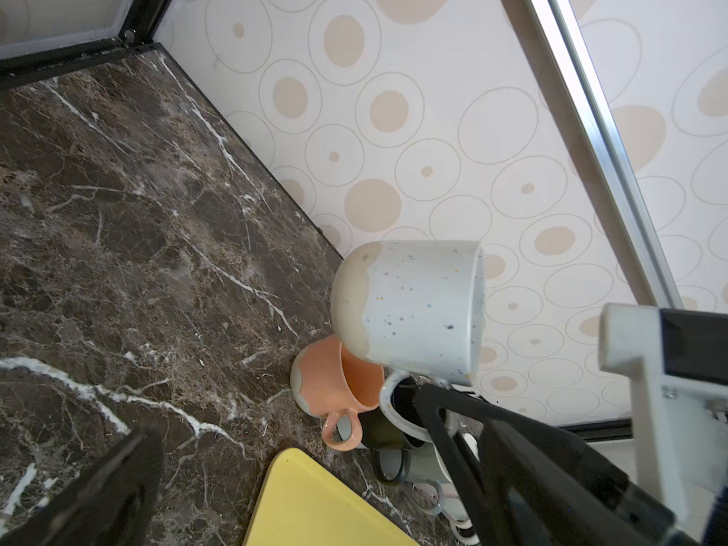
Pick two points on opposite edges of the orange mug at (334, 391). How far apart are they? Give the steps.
True span ≈ 10.1 cm
Edges: (293, 363), (363, 411)
Span in the image = √((363 − 293)² + (411 − 363)²) = 85 px
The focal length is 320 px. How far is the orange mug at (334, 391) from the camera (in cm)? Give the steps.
Depth = focal length × true span / span in the image = 320 × 10.1 / 85 = 38.0 cm
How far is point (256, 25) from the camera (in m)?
0.46
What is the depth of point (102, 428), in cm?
25.4
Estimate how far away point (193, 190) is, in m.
0.42
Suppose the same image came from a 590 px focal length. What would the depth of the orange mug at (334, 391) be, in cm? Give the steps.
Depth = focal length × true span / span in the image = 590 × 10.1 / 85 = 70.1 cm
